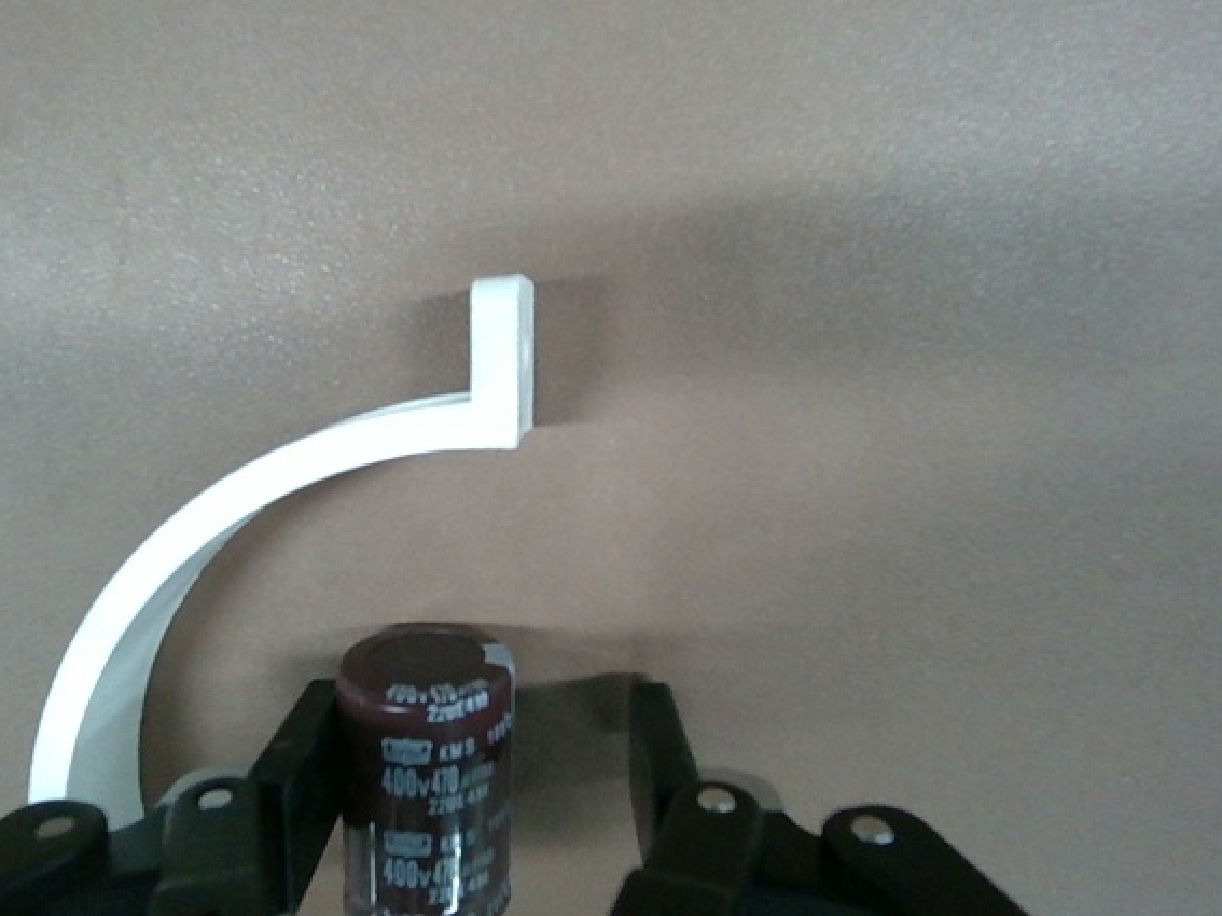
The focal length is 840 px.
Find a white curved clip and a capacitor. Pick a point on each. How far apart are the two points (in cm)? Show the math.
White curved clip: at (85, 761), depth ≈ 14.4 cm
Capacitor: at (425, 688), depth ≈ 13.3 cm
Gap in the image plane ≈ 6.3 cm
Depth gap = 14.4 − 13.3 = 1.1 cm
Straight-line distance = √(gap in the image plane² + depth gap²) = √(6.3² + 1.1²) = 6.4 cm
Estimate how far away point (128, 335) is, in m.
0.15
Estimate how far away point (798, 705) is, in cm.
15.8
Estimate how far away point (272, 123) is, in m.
0.14
